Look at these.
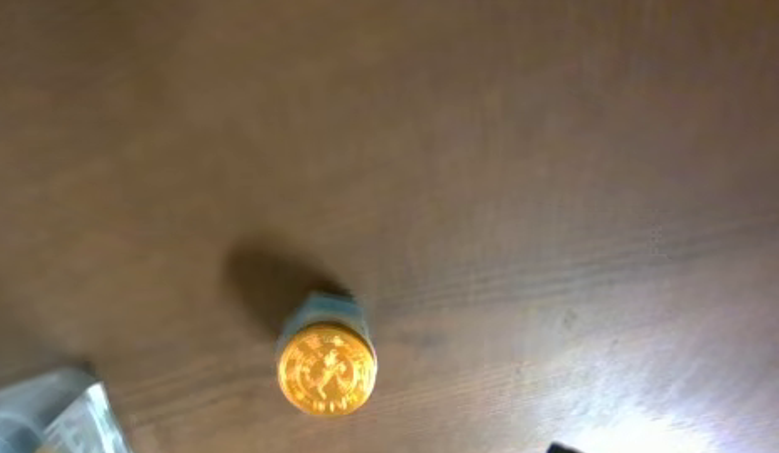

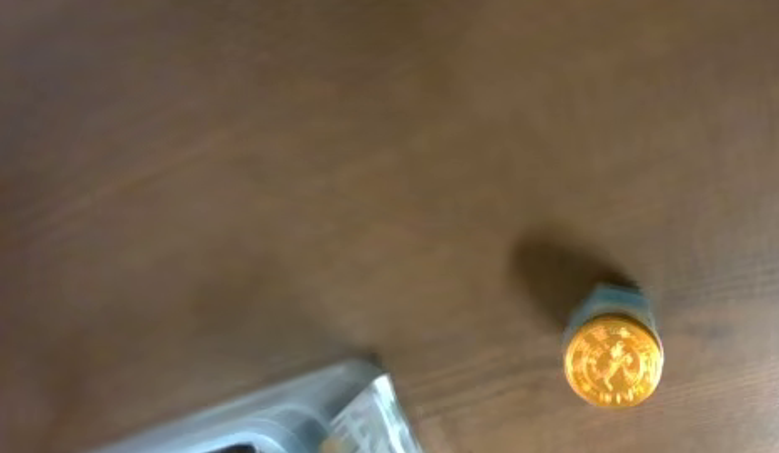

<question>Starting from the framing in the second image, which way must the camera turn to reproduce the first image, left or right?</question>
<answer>Right.</answer>
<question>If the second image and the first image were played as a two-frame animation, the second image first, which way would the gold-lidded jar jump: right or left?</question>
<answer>Left.</answer>
